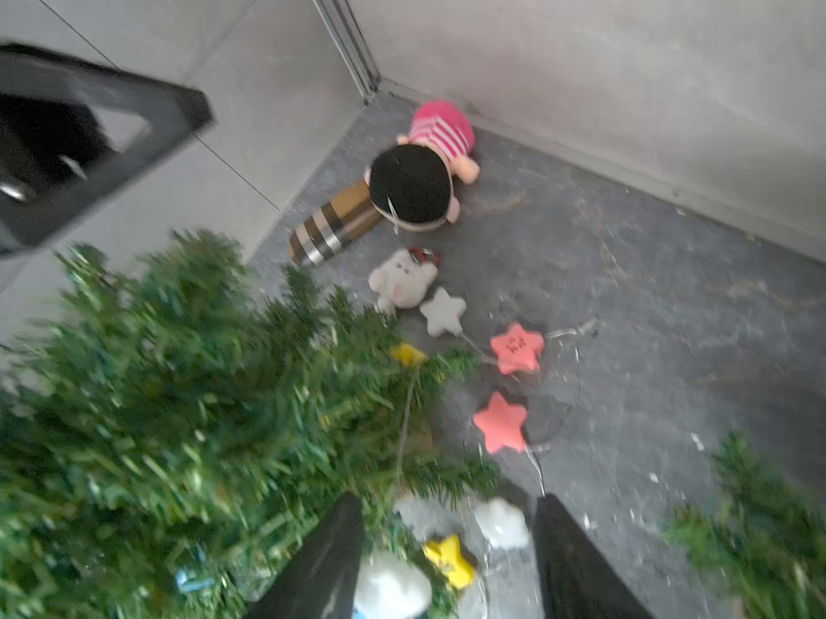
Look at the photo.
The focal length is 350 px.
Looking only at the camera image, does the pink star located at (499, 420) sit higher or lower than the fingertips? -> higher
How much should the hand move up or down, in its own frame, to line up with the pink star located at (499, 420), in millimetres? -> down by 180 mm
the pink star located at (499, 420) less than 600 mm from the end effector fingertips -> yep
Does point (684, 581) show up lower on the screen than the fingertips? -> yep
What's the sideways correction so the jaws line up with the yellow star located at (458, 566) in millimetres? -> right by 4 mm
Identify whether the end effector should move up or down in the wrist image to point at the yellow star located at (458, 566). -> down
